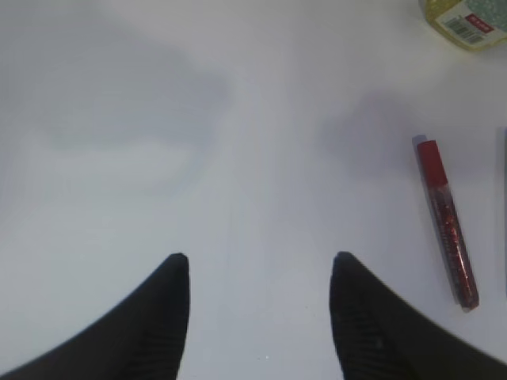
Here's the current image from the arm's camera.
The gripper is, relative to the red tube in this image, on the left.
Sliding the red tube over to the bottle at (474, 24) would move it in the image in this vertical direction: up.
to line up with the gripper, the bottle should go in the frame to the left.
